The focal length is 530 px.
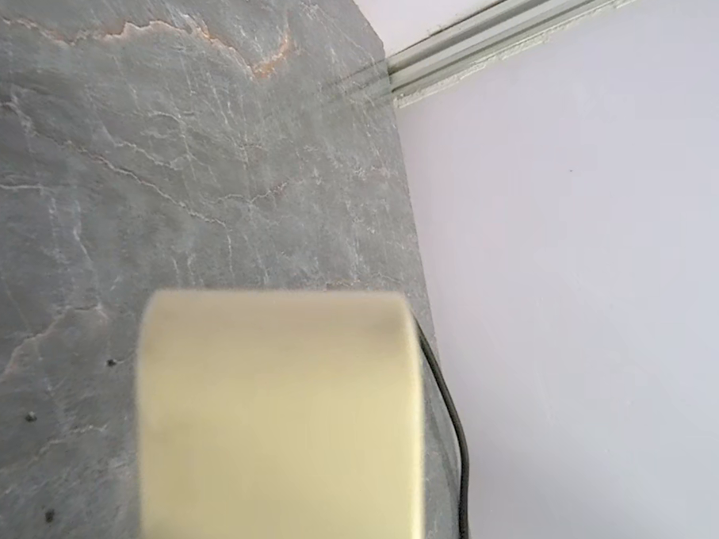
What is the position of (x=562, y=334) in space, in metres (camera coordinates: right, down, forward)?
(0.189, 0.062, 0.538)

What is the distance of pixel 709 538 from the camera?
47.1 centimetres

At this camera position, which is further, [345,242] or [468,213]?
[468,213]

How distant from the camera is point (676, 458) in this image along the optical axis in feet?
1.607

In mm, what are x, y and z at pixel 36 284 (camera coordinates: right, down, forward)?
(-88, 4, 135)

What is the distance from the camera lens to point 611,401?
514 mm

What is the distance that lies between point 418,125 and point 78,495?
1.818 feet

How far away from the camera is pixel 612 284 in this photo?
0.533 metres

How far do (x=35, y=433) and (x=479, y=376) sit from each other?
0.480 m

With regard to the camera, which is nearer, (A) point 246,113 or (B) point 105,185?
(B) point 105,185

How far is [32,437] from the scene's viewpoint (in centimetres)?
12.2

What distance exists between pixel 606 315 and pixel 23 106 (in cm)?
50.7

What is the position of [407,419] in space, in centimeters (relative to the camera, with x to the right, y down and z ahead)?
(0.5, 1.6, 6.1)

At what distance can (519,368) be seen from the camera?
544 millimetres

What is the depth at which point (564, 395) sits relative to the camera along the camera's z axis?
0.527m

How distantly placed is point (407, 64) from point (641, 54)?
0.721 feet

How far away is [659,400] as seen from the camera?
503 millimetres

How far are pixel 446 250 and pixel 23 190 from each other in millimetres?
486

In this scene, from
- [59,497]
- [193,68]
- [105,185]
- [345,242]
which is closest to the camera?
[59,497]

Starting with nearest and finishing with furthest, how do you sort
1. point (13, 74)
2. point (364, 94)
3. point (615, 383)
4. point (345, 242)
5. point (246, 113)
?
point (13, 74)
point (246, 113)
point (345, 242)
point (364, 94)
point (615, 383)

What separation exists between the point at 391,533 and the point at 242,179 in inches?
8.24

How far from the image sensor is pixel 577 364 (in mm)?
529

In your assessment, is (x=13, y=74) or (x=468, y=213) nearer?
(x=13, y=74)
